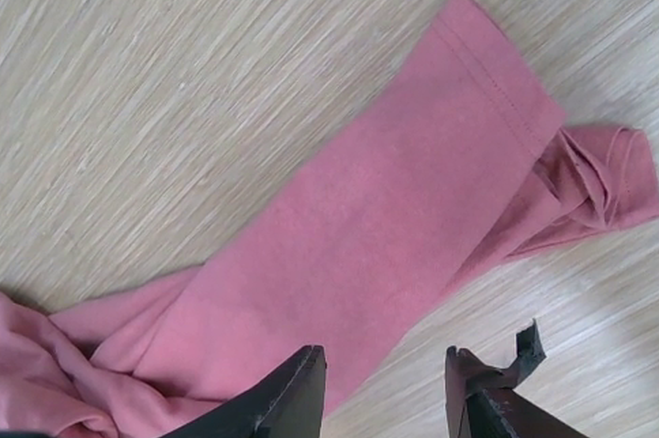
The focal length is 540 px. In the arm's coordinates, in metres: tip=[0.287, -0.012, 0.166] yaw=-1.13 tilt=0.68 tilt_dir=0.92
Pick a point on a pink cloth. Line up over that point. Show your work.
Pink cloth: pixel (459, 177)
Spot straight below the gripper: (475, 262)
Gap right in the image ≈ -0.007 m
Gap up in the image ≈ 0.041 m
Image right, in the arm's axes = (cos(yaw), sin(yaw)) = (cos(-1.13), sin(-1.13)) = (0.427, -0.904)
Image up, in the arm's axes = (-sin(yaw), cos(yaw)) = (0.904, 0.427)
Move = gap right × image right + gap up × image up = -0.007 × (0.427, -0.904) + 0.041 × (0.904, 0.427) = (0.034, 0.024) m
Goal = tip + move = (0.287, -0.012) + (0.034, 0.024) = (0.321, 0.012) m
Distance to move = √(0.034² + 0.024²) = 0.042 m
Already lined up (within 0.02 m)? 0.042 ≥ 0.02, so no
